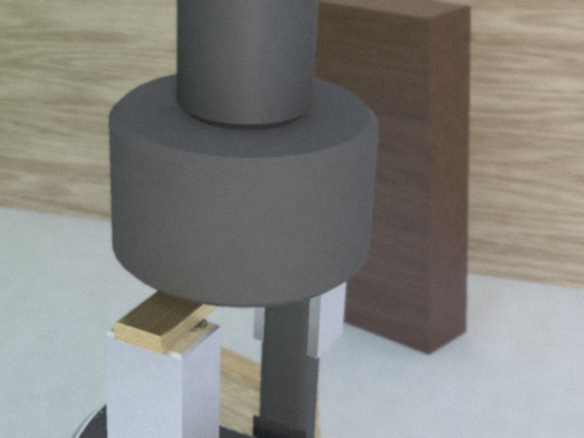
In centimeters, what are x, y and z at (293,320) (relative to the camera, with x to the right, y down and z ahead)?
(0.0, 3.6, 42.1)

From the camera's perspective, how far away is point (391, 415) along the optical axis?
2.321 m

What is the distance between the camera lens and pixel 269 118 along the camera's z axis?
1.105 ft

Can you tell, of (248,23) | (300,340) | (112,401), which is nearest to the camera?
(248,23)

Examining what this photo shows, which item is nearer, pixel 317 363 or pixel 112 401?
pixel 112 401

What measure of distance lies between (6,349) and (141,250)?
2.394 meters

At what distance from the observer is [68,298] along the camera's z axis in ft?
9.427

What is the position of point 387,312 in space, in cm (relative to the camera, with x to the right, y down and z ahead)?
(20.9, 20.5, 257.8)

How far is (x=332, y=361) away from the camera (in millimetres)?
2529

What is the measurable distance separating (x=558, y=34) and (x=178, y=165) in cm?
238.6

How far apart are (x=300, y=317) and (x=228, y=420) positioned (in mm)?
1721

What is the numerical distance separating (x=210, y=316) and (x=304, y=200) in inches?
96.21

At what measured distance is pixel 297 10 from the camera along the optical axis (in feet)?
1.075

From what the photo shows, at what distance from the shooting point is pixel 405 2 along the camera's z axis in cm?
239.0

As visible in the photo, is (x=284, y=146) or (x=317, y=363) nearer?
(x=284, y=146)

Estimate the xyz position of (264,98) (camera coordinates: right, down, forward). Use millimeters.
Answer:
(-8, -34, 333)

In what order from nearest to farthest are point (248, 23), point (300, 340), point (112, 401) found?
point (248, 23)
point (112, 401)
point (300, 340)

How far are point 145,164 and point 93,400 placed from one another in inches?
85.18

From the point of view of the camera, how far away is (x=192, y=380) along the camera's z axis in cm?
33.7

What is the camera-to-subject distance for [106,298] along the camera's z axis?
286.4 cm

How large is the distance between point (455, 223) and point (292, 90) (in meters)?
2.174

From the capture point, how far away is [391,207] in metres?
2.471
